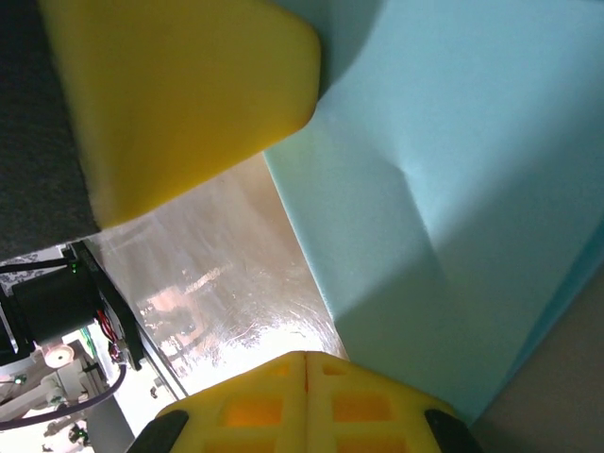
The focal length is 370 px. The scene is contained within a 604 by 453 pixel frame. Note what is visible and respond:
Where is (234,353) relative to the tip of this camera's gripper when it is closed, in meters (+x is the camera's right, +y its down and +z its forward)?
(-0.027, 0.013, 0.051)

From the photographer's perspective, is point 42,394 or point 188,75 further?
point 42,394

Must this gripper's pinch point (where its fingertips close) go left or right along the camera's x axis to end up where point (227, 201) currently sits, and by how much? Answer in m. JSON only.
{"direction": "left", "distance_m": 0.022}

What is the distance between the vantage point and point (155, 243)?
0.177m

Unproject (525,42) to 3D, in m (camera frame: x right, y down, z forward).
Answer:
(0.024, -0.021, 0.040)

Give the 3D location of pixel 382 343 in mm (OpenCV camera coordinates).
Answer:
(16, 23, 76)

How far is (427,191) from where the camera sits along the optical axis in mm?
56

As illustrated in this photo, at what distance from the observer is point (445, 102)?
0.049 metres

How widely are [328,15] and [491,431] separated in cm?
7.4

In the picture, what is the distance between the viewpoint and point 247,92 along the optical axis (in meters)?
0.052

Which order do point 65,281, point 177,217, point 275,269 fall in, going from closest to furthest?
point 275,269 < point 177,217 < point 65,281

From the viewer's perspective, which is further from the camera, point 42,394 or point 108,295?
point 42,394

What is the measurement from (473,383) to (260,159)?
63 mm

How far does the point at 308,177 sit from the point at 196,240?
7.2 centimetres

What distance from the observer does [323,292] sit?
0.085 meters

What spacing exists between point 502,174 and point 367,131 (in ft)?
0.073

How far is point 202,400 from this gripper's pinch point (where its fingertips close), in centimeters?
3.2

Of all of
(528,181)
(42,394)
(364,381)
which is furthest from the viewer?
(42,394)

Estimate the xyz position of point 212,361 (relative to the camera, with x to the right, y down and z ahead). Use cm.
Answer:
(-4.1, 6.1, 17.1)

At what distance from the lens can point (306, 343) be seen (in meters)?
0.100

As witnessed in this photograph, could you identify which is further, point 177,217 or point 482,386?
point 177,217

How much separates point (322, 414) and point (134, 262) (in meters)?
0.194

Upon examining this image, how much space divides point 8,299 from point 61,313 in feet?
0.143

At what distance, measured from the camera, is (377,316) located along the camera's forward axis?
7.4 cm

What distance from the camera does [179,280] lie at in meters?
0.167

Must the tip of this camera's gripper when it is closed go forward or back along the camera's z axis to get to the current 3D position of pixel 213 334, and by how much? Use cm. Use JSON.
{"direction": "forward", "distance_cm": 6.3}

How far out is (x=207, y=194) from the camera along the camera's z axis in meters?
0.115
